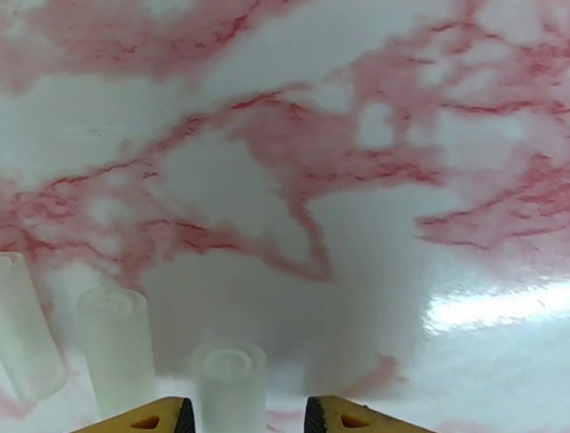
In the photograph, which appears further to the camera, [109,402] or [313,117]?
[109,402]

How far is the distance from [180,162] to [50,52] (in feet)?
0.113

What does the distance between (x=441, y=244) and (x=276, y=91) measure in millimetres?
42

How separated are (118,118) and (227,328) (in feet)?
0.158

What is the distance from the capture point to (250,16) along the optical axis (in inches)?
2.84

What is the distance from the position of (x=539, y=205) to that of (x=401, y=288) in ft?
0.107

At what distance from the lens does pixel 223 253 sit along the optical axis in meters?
0.089

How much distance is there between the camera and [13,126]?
8.2 centimetres

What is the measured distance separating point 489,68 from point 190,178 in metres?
0.058

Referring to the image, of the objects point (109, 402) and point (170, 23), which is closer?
point (170, 23)

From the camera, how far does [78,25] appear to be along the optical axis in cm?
7.4

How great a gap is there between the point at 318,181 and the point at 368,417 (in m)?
0.046

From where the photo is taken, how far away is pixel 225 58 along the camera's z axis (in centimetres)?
7.5

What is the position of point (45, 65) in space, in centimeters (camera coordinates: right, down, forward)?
(-4.6, -2.9, 7.7)

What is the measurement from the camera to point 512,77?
0.072 meters

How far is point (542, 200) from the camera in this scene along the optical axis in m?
0.079

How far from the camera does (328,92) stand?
0.249 feet

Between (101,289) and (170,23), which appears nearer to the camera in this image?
(170,23)

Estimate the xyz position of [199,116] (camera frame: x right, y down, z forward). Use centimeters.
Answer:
(-1.5, -1.8, 7.9)

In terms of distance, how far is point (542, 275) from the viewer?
0.085 meters

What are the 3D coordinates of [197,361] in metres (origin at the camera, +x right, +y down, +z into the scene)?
(-0.019, 0.033, 0.099)
